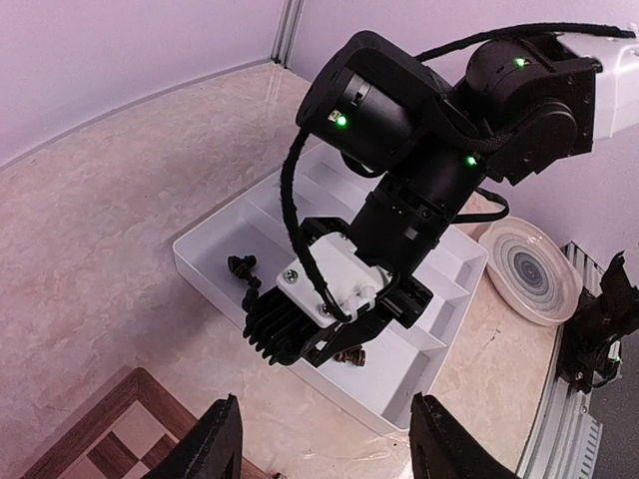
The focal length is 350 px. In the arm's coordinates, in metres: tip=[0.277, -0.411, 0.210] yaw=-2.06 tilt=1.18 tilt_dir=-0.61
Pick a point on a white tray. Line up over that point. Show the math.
White tray: pixel (404, 358)
Going straight down, the gripper lands at: (257, 463)
Gap right in the image ~ 0.140 m
Gap up in the image ~ 0.104 m
Image right, in the arm's axes = (cos(yaw), sin(yaw)) = (cos(-2.06), sin(-2.06)) = (-0.470, -0.883)
Image up, in the arm's axes = (-sin(yaw), cos(yaw)) = (0.883, -0.470)
Move = gap right * image right + gap up * image up = 0.140 * (-0.470, -0.883) + 0.104 * (0.883, -0.470) = (0.026, -0.172) m
New position = tip + move = (0.277, -0.411) + (0.026, -0.172) = (0.303, -0.583) m
Distance to move = sqrt(0.026**2 + (-0.172)**2) = 0.174 m
Lined up already (within 0.02 m)? 0.174 >= 0.02, so no
